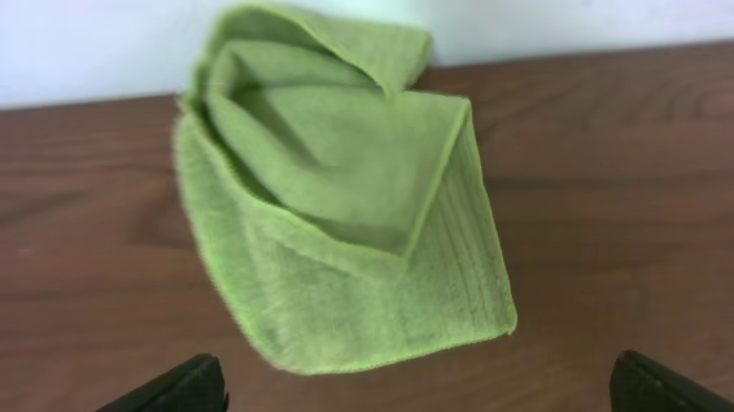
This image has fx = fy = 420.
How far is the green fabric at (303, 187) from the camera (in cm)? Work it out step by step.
Physical size ≈ 16.9 cm
Opposite edges: (188, 213), (476, 150)
Size in pixels = √((476 - 188)² + (213 - 150)²) = 295 px
Distance = focal length · physical size / size in pixels = 420 · 16.9 / 295 = 24.1 cm
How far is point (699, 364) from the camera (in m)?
0.229
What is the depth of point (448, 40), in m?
0.277
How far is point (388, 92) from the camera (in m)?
0.250
